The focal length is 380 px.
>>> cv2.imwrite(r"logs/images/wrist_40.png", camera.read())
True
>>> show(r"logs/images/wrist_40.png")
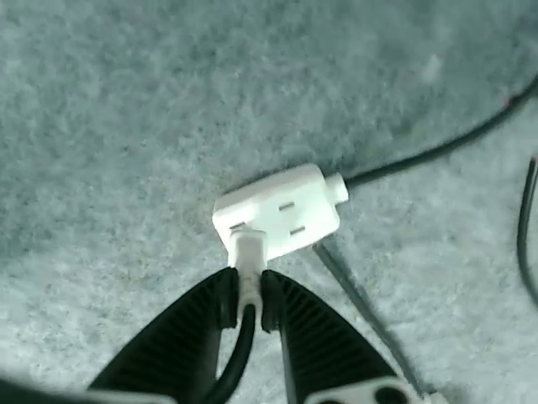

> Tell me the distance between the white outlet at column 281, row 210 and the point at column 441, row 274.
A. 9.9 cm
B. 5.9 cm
A.
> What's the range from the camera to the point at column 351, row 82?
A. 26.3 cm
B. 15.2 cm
B.
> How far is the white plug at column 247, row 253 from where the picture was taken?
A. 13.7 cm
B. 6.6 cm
A.
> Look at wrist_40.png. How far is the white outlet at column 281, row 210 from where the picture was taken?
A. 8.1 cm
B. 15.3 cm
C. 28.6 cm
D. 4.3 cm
B.
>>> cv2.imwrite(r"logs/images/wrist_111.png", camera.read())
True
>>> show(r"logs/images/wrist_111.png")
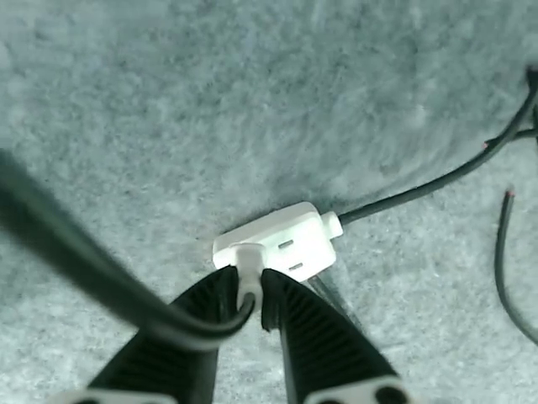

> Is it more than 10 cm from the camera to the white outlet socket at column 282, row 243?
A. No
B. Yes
B.
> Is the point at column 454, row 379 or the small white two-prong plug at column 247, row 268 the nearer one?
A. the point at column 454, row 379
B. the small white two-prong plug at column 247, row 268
B.
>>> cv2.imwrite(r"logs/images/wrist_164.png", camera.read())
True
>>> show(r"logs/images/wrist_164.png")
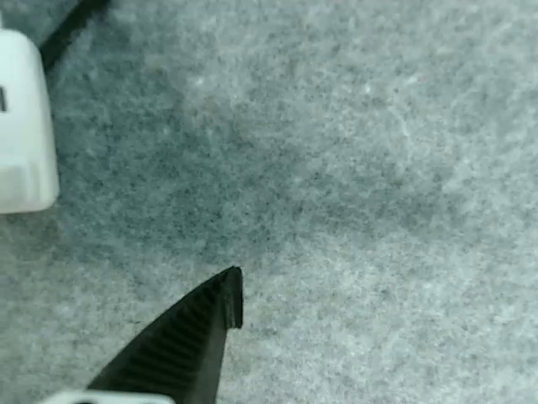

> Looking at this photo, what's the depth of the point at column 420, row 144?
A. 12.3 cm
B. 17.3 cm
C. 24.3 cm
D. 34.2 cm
A.
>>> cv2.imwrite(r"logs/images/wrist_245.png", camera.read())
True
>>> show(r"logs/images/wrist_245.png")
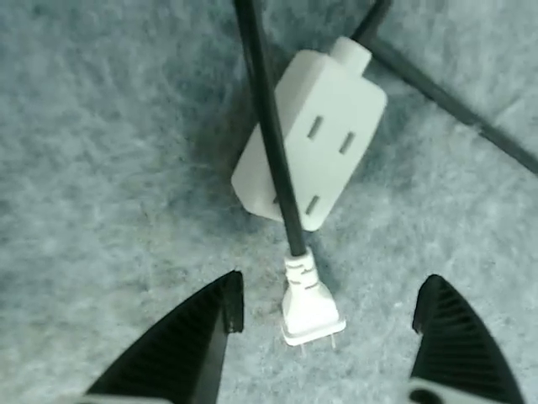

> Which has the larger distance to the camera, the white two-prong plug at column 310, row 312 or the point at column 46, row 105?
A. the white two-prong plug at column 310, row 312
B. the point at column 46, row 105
A.
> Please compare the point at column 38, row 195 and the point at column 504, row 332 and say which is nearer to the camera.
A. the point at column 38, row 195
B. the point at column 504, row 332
A.
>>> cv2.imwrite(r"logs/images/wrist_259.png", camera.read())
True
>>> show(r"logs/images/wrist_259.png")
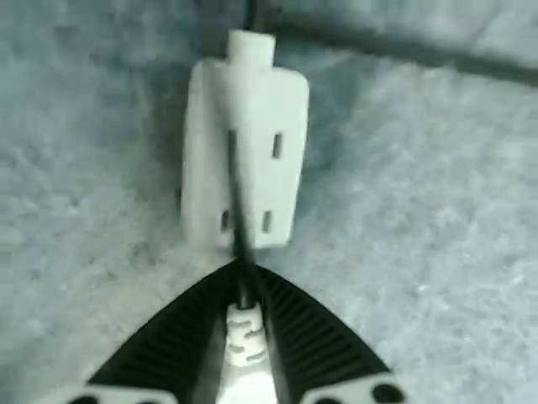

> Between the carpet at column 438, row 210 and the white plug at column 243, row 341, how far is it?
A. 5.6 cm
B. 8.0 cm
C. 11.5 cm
B.
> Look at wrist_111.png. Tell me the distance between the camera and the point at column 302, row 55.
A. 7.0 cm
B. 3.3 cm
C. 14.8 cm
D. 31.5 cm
C.
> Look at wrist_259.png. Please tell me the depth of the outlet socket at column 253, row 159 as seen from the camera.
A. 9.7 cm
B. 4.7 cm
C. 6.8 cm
A.
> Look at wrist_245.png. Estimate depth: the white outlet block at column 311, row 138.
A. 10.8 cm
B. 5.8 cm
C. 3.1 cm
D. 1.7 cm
A.
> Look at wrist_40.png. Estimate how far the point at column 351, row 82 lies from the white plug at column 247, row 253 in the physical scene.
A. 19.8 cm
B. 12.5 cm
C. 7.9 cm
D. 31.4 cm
C.
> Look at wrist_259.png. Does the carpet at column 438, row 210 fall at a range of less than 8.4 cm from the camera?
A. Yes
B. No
B.
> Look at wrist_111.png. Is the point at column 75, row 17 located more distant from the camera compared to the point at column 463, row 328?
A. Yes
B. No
B.
